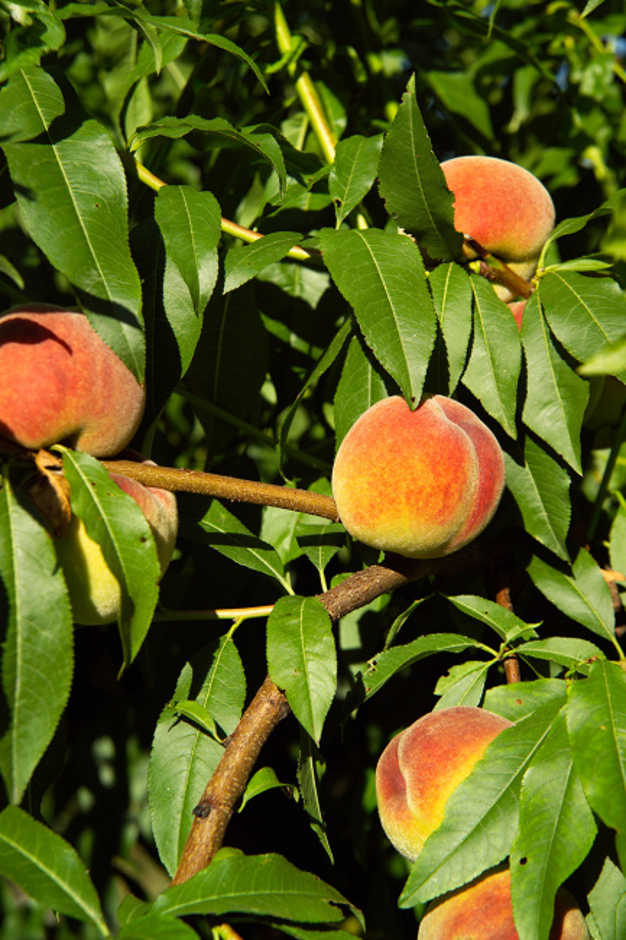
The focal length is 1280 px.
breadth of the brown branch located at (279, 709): 0.013 m
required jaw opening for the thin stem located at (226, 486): 0.009 m
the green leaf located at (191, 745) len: 0.101 m
